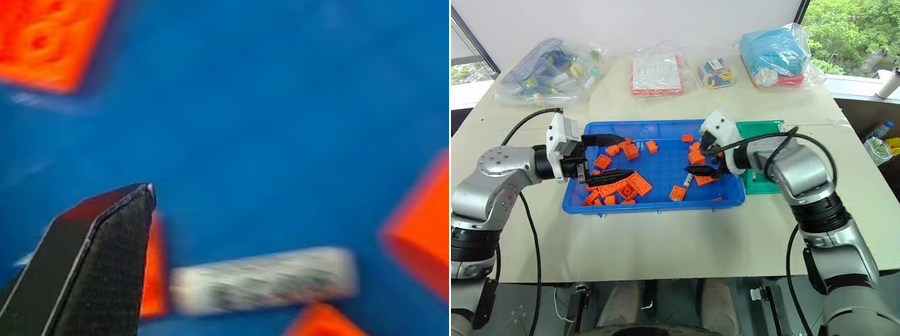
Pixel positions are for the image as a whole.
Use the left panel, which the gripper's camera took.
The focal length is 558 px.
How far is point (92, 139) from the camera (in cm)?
17.4
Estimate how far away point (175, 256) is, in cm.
15.6
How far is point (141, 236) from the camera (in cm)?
9.6
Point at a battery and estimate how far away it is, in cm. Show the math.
Pixel: (262, 278)
Edges: (171, 295), (358, 268)
Size in the image = sqrt((358 - 171)^2 + (295 - 268)^2) = 189 px
Real size ≈ 5.0 cm
Distance from the camera = focal length * real size / size in the image = 558 * 5.0 / 189 = 14.8 cm
